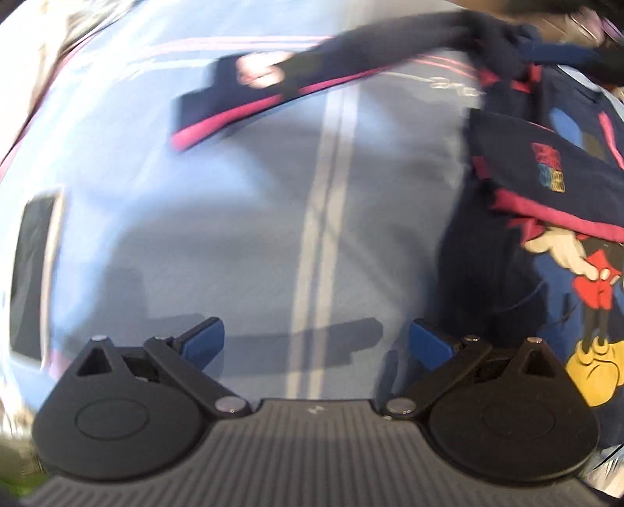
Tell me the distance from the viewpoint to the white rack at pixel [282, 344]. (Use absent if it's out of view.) absent
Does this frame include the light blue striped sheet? yes
